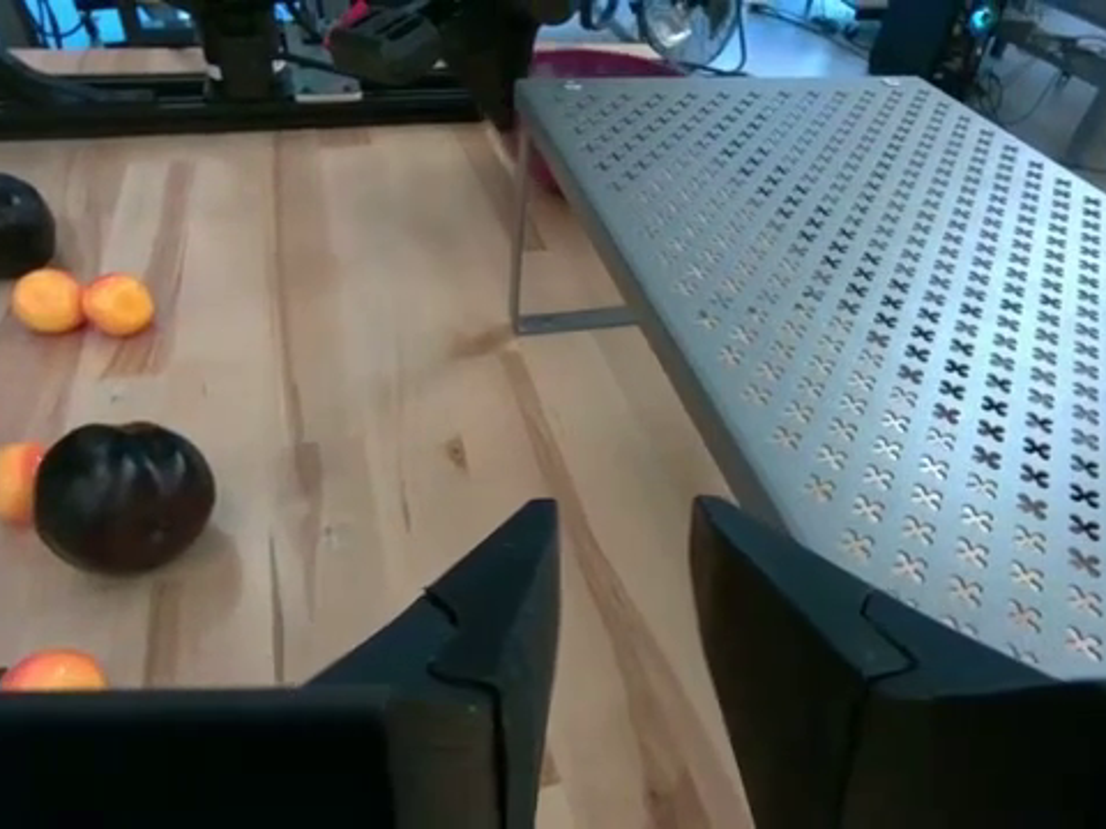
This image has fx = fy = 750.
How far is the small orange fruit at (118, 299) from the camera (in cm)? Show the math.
Actual size: about 3.3 cm
Edges: (118, 272), (118, 335)
Size in the image = 335 - 272 = 63 px
Depth = focal length * actual size / size in the image = 750 * 3.3 / 63 = 39.3 cm
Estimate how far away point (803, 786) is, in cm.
7.0
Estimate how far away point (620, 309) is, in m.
0.45
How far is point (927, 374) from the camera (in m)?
0.21
